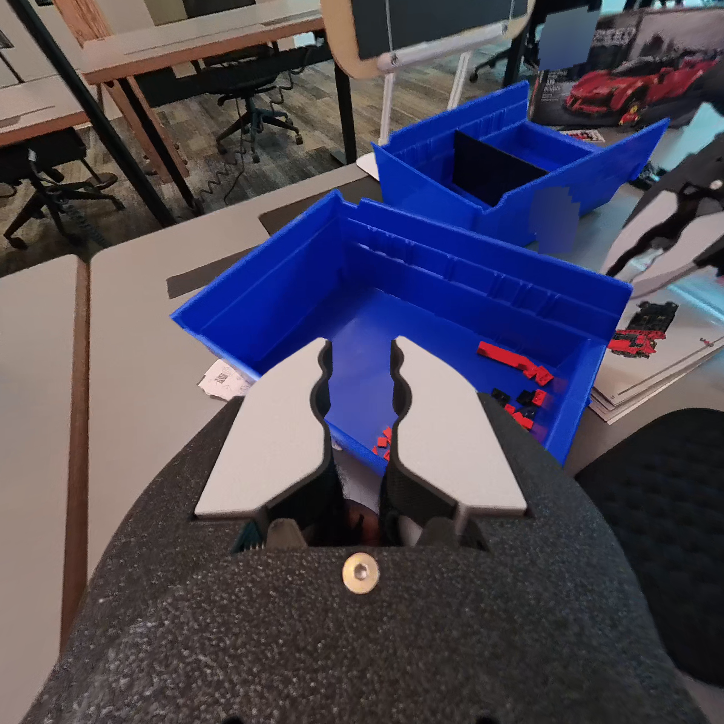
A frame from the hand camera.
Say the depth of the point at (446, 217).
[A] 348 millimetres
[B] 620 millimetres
[A] 348 millimetres

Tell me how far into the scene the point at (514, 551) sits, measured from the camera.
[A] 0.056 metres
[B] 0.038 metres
[A] 0.056 metres

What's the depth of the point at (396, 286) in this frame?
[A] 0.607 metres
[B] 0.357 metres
[B] 0.357 metres

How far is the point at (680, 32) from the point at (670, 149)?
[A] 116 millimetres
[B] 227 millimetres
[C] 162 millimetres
[C] 162 millimetres

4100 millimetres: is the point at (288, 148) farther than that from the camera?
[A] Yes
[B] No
[B] No

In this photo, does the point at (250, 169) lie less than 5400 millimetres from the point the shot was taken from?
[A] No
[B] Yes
[B] Yes

